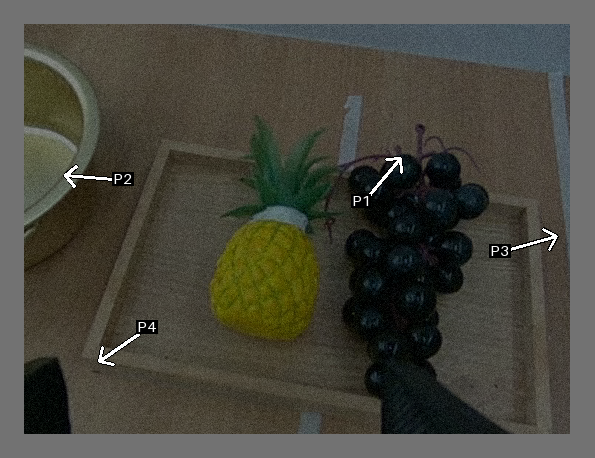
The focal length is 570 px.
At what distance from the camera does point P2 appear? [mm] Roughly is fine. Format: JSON {"value_mm": 323}
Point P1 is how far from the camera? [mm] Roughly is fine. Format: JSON {"value_mm": 351}
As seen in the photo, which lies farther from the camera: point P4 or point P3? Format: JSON {"value": "point P3"}
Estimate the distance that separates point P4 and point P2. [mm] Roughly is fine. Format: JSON {"value_mm": 108}
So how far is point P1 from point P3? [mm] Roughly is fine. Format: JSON {"value_mm": 135}
